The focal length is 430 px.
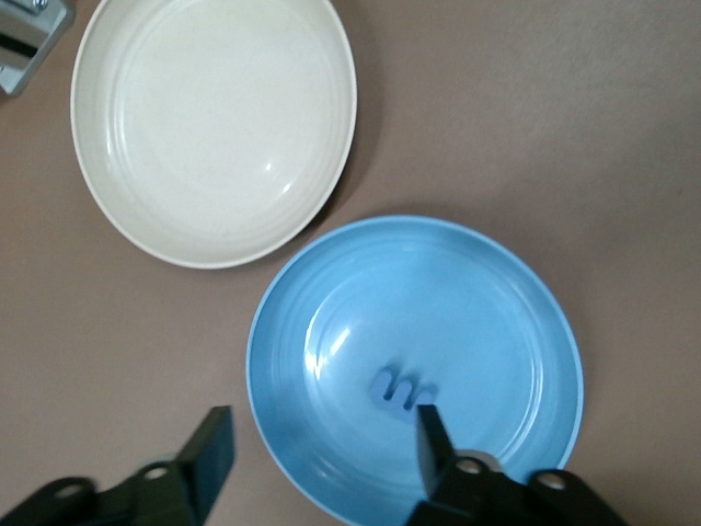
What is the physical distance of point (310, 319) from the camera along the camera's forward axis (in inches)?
11.02

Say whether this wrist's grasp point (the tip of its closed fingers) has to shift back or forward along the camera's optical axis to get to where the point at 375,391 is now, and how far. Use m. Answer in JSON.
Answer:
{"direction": "forward", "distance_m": 0.109}

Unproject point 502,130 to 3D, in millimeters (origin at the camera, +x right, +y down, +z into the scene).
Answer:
(87, -78, 248)

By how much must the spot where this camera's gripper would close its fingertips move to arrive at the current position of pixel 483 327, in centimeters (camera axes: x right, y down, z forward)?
(9.0, -2.2, 9.4)

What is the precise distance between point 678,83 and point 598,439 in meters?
0.206

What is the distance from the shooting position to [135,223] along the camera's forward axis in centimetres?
30.6

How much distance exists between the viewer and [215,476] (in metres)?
0.133

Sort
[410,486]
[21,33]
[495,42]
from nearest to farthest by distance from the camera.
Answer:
[495,42] → [410,486] → [21,33]

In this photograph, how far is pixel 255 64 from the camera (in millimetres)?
275

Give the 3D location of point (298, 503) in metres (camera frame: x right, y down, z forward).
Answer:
(-0.040, 0.176, 0.311)

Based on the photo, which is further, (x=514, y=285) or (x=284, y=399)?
(x=284, y=399)

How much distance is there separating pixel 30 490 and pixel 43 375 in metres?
0.114

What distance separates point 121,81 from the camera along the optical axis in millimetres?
303

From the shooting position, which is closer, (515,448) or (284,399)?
(515,448)

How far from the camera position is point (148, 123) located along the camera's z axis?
0.304 meters

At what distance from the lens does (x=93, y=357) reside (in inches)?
13.53

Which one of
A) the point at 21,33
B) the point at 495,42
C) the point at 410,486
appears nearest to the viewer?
the point at 495,42

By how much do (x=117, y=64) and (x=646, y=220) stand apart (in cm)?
36.0

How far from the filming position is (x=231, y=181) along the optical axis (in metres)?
0.291

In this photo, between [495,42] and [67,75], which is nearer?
[495,42]

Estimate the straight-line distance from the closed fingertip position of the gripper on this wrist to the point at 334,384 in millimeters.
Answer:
124

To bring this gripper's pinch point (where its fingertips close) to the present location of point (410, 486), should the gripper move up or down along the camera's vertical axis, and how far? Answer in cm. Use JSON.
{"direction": "down", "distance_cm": 8.4}

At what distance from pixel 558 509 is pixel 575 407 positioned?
159 mm

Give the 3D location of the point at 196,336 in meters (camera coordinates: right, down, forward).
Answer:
(-0.117, 0.054, 0.316)

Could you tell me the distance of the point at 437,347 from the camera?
267 millimetres

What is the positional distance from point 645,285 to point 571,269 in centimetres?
4.0

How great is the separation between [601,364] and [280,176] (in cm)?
22.9
